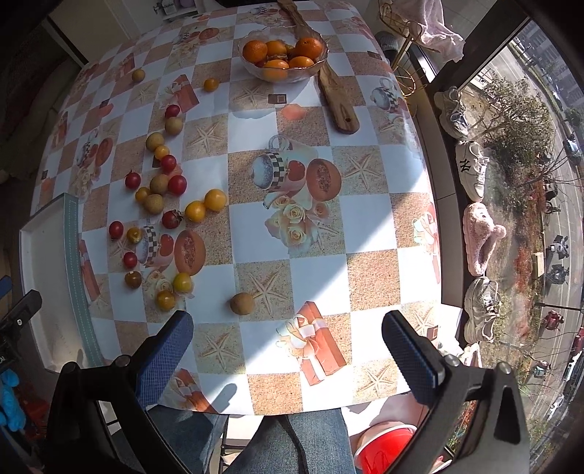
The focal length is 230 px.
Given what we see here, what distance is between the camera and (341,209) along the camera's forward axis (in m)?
0.242

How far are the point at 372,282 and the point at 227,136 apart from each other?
0.243 m

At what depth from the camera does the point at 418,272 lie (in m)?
0.232

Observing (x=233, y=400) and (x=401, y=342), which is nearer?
(x=401, y=342)

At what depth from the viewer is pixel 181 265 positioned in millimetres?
236

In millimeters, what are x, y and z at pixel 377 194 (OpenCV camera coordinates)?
(106, -63, 241)

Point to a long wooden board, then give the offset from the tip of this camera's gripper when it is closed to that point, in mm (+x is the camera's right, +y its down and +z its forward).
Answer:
(338,98), offset (66, -234, 113)

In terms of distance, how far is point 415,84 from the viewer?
697mm

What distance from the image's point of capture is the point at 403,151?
240 millimetres

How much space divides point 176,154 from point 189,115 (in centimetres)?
6.4

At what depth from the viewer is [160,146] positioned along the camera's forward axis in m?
0.227

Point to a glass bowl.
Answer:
(318, 68)

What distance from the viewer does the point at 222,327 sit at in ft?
0.763

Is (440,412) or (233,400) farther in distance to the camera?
(233,400)

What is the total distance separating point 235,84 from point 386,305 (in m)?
0.353

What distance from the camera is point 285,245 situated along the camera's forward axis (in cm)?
23.9

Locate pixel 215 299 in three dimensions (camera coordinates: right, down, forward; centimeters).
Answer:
(-7.8, 5.6, 23.5)

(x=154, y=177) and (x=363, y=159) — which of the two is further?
(x=363, y=159)
